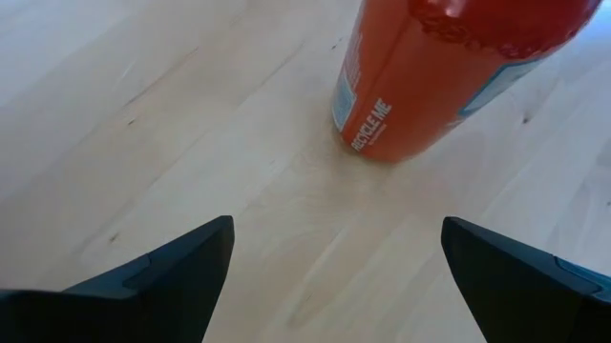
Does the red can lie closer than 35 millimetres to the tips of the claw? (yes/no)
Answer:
no
